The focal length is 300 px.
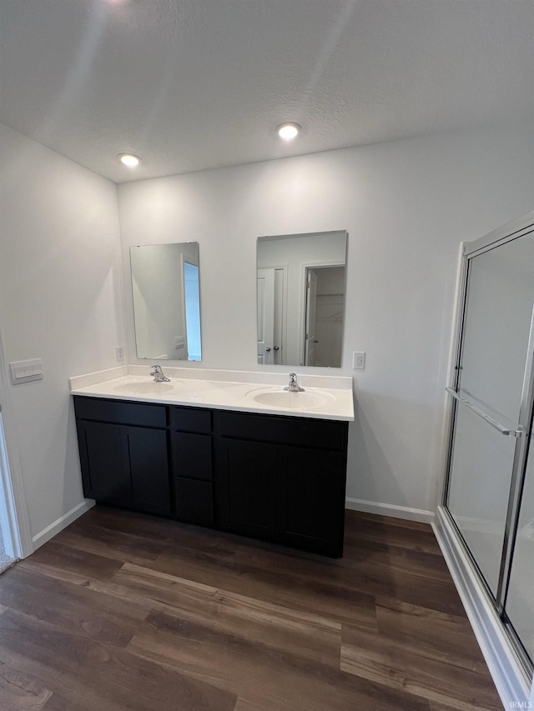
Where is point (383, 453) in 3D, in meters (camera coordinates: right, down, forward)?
(0.79, 0.67, 2.03)

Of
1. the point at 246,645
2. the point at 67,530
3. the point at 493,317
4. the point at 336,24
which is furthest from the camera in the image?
the point at 67,530

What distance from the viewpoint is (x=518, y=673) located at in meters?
1.04

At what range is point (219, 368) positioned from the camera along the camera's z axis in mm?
2289

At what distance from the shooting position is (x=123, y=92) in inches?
54.8

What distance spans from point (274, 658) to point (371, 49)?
2.47m

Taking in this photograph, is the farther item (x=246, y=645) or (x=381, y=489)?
(x=381, y=489)

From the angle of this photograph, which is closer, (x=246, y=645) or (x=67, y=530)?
(x=246, y=645)

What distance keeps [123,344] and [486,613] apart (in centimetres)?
272

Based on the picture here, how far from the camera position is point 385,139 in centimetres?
177

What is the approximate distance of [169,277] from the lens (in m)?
2.31

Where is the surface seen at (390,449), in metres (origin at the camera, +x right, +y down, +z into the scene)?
(0.84, 0.64, 2.01)

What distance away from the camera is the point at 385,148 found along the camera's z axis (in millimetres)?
1801

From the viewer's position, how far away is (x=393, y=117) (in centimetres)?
157

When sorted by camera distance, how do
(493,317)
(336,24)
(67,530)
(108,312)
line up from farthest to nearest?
(108,312)
(67,530)
(493,317)
(336,24)

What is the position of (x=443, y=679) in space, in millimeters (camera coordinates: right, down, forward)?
(677, 1244, 1143)

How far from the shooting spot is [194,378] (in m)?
2.35

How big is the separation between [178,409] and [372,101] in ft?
6.28

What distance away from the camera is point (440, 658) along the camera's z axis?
47.9 inches

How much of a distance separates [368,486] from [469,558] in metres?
0.66

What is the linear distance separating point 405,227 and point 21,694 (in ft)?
9.16

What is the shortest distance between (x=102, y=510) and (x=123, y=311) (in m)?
1.52
